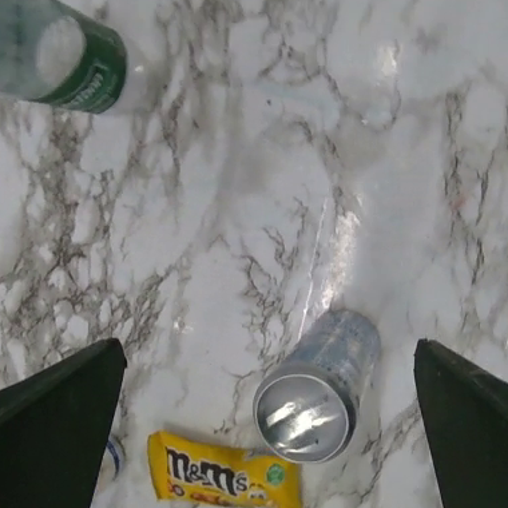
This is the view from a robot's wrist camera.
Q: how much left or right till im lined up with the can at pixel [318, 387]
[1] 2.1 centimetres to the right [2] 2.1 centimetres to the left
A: 1
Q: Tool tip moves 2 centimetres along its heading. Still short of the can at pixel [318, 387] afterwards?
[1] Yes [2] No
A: 1
